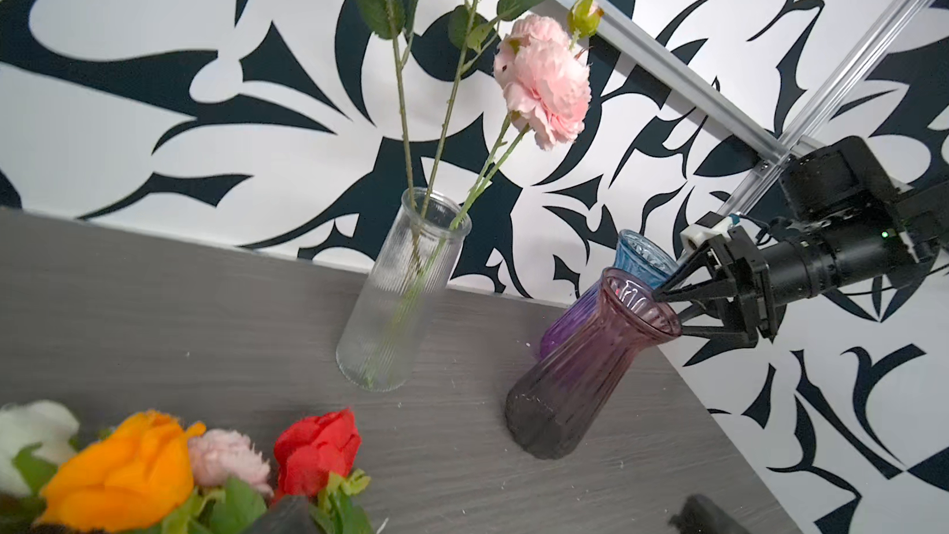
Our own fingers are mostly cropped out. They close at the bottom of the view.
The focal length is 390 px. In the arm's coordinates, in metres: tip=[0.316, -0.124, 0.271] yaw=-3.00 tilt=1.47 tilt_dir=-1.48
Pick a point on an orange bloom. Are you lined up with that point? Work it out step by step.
Orange bloom: pixel (123, 472)
Going straight down, the gripper lands: below the image
Offset right in the image ≈ -0.136 m
Offset up in the image ≈ 0.082 m
Image right, in the arm's axes = (cos(yaw), sin(yaw)) = (cos(-3.00), sin(-3.00)) = (-0.990, -0.141)
Image up, in the arm's axes = (-sin(yaw), cos(yaw)) = (0.141, -0.990)
Move = offset right · image right + offset up · image up = -0.136 · (-0.990, -0.141) + 0.082 · (0.141, -0.990) = (0.146, -0.062) m
Target = tip + move = (0.316, -0.124) + (0.146, -0.062) = (0.462, -0.186) m
Distance to move = √(0.146² + (-0.062)²) = 0.159 m
Lined up (within 0.02 m)? 0.159 ≥ 0.02, so no
